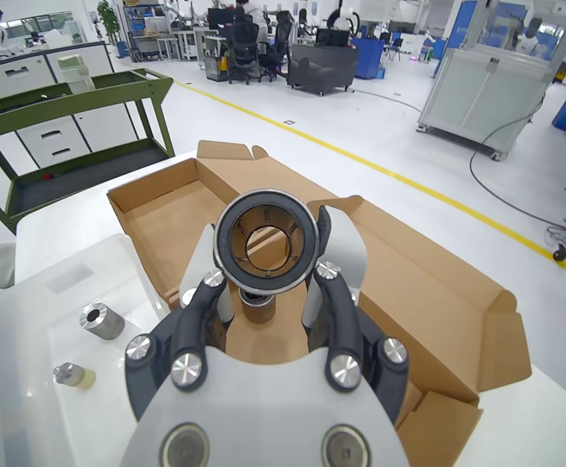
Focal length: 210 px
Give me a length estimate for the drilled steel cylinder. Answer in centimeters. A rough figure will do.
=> Around 6 centimetres, longest side.
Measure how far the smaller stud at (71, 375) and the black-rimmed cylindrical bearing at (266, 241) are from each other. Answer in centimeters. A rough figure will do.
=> 31 centimetres
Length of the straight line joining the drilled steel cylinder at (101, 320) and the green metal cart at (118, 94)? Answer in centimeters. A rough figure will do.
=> About 77 centimetres apart.
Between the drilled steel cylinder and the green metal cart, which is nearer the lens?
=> Going with the drilled steel cylinder.
